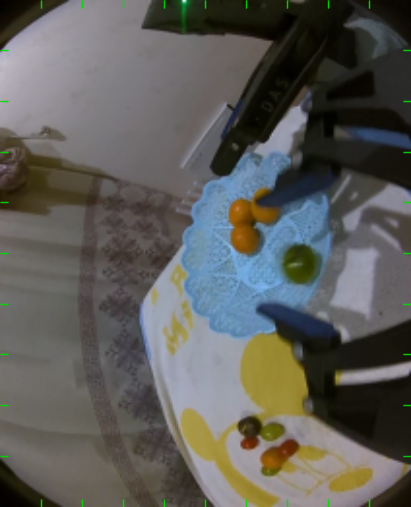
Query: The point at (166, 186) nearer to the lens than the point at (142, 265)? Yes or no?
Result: no
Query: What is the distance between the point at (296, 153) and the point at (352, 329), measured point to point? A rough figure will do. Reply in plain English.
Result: It's about 181 millimetres.
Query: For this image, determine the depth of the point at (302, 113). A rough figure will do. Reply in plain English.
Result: About 210 millimetres from the camera.
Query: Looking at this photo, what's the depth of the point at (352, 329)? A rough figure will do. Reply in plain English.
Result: Depth: 151 millimetres.
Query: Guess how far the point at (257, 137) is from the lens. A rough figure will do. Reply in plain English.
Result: 89 millimetres or so.
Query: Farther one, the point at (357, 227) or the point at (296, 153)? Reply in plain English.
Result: It would be the point at (357, 227).
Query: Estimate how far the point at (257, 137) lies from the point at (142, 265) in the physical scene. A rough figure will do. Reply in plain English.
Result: That's roughly 637 millimetres.
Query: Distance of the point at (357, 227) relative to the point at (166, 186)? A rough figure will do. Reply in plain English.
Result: Close to 1012 millimetres.
